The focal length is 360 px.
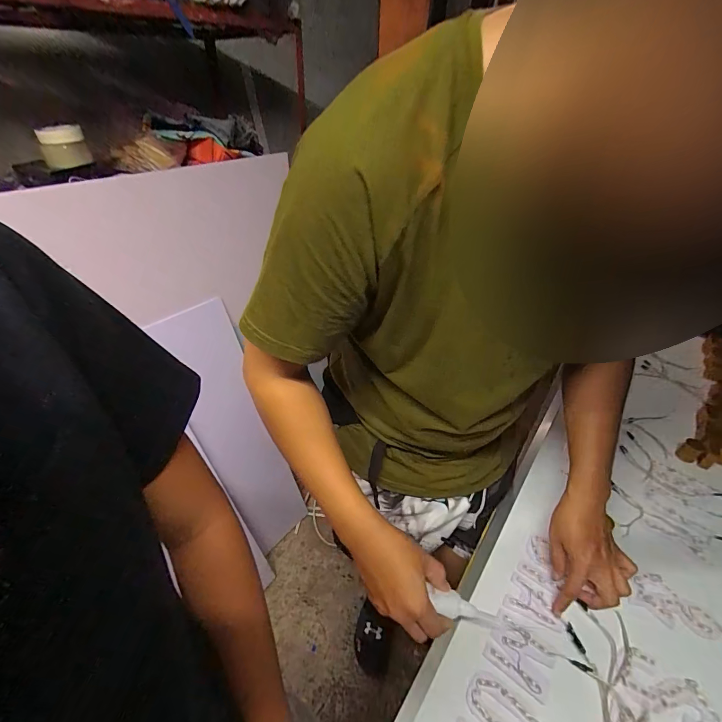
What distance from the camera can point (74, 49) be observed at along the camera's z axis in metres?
1.190

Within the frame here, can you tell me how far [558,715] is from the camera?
0.445 metres

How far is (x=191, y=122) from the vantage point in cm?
116.8

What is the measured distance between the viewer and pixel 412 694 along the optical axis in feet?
1.519

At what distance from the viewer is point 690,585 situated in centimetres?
56.2

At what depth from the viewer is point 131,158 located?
1.037 m

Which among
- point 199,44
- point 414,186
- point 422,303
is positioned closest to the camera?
point 414,186

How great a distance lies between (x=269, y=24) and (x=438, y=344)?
1.421 metres

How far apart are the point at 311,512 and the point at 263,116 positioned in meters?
1.740

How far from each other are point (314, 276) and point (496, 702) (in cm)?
55.8

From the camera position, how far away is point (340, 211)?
0.920 ft

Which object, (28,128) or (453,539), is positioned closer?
(453,539)

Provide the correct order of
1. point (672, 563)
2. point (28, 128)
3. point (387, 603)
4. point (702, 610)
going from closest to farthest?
1. point (387, 603)
2. point (702, 610)
3. point (672, 563)
4. point (28, 128)

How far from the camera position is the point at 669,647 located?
0.501m

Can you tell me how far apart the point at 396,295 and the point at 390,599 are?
33.3cm

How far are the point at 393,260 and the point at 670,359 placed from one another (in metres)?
1.100

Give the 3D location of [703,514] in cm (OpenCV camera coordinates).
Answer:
(61.9, 27.7, 65.6)

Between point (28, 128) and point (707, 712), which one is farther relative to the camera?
point (28, 128)

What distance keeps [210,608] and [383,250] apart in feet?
1.156

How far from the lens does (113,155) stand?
104.6 cm

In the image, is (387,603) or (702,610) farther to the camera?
(702,610)

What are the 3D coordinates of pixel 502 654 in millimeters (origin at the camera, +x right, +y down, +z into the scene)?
(192, 397, 491)

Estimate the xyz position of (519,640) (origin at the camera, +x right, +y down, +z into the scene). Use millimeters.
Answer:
(219, 387, 502)
